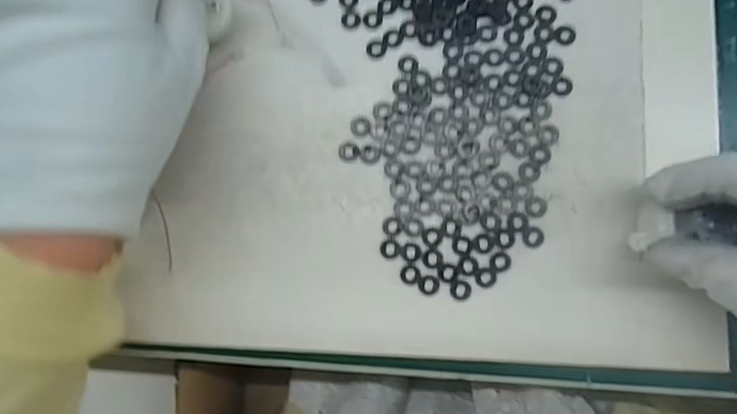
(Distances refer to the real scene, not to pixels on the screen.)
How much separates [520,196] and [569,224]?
2.7cm

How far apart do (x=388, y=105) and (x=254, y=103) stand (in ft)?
0.229

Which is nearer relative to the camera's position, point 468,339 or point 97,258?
point 97,258

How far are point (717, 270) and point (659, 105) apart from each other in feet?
0.293

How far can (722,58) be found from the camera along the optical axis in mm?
264

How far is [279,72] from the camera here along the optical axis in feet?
0.907

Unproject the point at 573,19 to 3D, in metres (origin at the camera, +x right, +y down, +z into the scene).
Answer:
(0.104, -0.095, 0.268)

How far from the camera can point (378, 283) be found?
0.264 metres

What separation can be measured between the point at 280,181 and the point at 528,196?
0.124m

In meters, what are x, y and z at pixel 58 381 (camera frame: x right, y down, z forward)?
(-0.125, 0.070, 0.216)

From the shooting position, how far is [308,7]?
0.278 m

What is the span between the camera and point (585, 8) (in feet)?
0.880

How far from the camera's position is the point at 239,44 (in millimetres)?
275

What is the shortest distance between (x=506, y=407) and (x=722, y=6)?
0.234 m

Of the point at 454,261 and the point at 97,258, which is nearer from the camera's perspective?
the point at 97,258

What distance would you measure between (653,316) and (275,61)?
0.224m

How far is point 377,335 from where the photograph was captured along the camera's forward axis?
262 mm

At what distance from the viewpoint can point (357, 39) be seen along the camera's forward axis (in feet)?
0.903

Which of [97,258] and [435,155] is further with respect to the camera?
[435,155]

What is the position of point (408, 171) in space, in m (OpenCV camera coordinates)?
(0.020, -0.018, 0.268)

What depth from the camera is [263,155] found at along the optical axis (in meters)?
0.273
